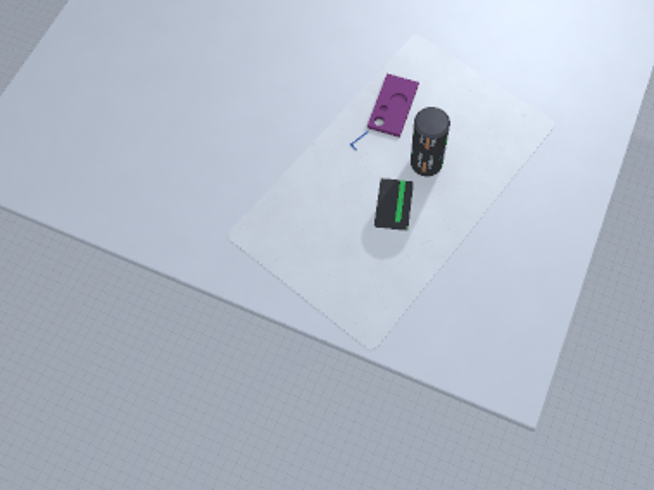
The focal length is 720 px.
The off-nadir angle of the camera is 21°.
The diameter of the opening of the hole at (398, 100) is 2.9 centimeters.
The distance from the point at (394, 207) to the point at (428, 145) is 12.9 centimeters.
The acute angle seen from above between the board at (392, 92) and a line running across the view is 70°.
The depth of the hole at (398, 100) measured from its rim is 0.6 centimeters.
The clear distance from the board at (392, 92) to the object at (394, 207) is 7.7 centimeters.
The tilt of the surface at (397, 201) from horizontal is 0°.
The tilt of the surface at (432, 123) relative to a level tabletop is 0°.
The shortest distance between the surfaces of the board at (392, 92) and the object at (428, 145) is 3.7 centimeters.
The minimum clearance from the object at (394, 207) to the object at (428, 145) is 1.5 centimeters.
